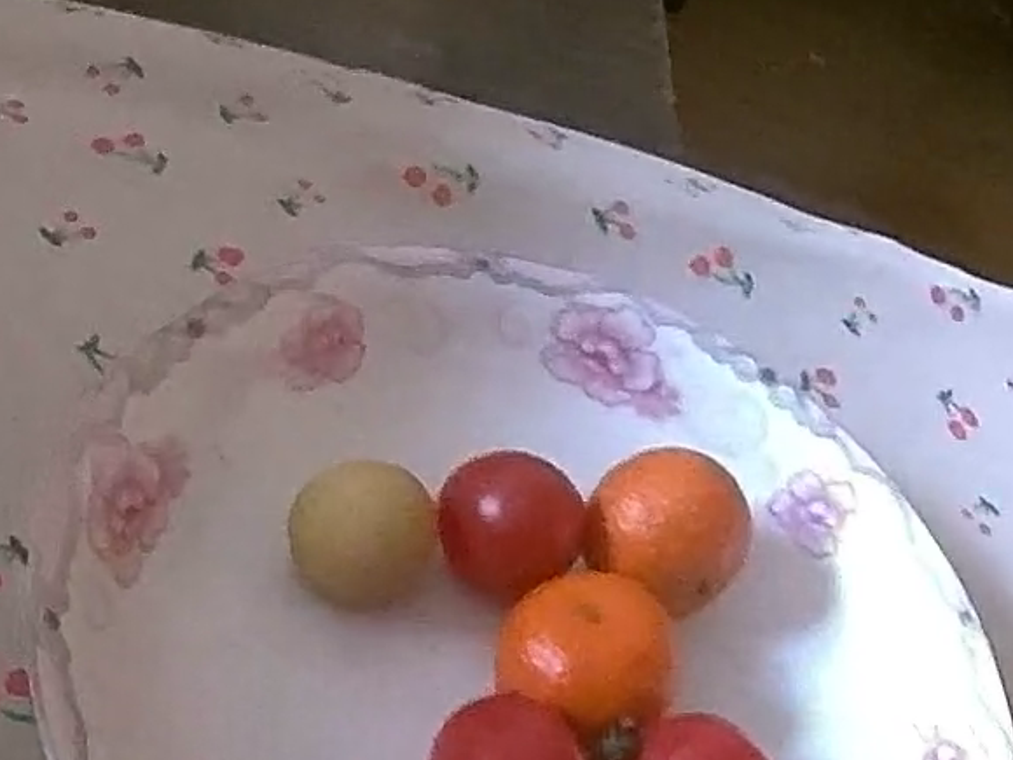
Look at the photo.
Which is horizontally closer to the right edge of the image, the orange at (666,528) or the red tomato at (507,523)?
the orange

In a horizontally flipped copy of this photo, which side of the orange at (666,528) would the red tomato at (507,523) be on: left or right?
right

